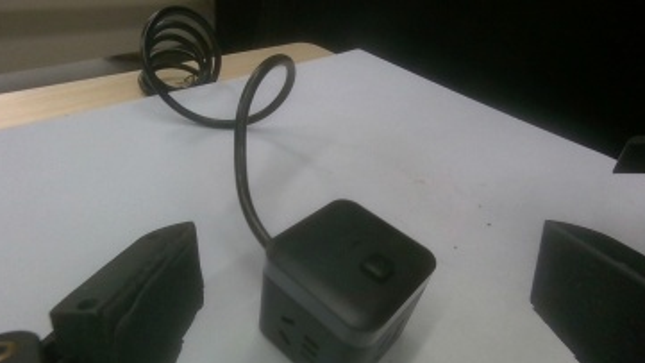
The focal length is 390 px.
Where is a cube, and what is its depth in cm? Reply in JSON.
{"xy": [347, 290], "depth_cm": 15.0}
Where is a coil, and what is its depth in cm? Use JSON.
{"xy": [177, 49], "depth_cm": 40.9}
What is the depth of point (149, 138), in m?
0.303
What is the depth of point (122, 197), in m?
0.249
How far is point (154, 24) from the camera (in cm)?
32.3
